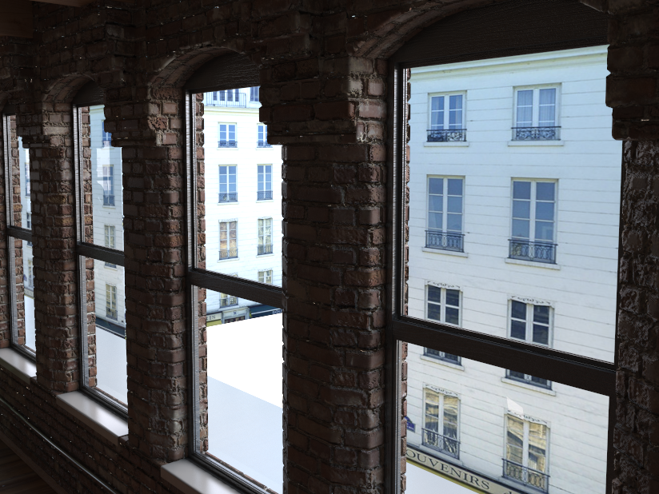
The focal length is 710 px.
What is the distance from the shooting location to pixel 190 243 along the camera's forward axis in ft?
12.3

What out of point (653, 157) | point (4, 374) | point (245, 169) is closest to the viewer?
point (653, 157)

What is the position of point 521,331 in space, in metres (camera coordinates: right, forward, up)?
(0.62, 2.32, -0.27)

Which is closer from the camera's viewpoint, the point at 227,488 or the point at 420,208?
the point at 420,208

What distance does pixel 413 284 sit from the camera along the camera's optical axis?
2642mm

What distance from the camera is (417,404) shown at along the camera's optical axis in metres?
2.65

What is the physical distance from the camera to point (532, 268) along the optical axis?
7.43 ft

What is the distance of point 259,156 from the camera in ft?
10.8

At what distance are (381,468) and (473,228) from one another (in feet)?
3.37

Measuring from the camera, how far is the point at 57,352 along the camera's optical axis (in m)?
4.94

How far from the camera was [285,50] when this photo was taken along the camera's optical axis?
8.42 feet

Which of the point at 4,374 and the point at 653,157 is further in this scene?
the point at 4,374

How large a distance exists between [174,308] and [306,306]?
1.22 m

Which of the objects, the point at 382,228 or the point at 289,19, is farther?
the point at 382,228

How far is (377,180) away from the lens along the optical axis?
8.57 feet

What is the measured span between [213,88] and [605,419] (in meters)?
2.35

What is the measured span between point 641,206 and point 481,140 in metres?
0.65

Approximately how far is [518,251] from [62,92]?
3460 millimetres

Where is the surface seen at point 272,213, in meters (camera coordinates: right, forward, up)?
(-0.26, 3.24, 0.16)

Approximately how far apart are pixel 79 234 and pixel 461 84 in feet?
10.8

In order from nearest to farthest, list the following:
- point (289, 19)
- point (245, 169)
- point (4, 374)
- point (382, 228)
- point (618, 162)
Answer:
point (618, 162) → point (289, 19) → point (382, 228) → point (245, 169) → point (4, 374)

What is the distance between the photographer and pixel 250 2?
2.56 m

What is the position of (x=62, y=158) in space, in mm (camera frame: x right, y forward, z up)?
(-1813, 4751, 601)
